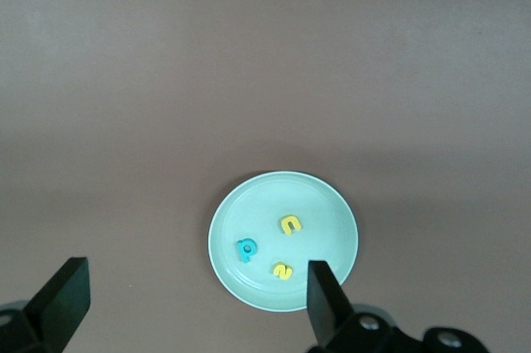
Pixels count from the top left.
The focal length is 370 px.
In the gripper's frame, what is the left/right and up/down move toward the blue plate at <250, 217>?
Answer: Right: 4.7 cm, down: 9.4 cm.
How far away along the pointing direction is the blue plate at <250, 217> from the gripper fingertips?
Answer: About 33.2 cm.
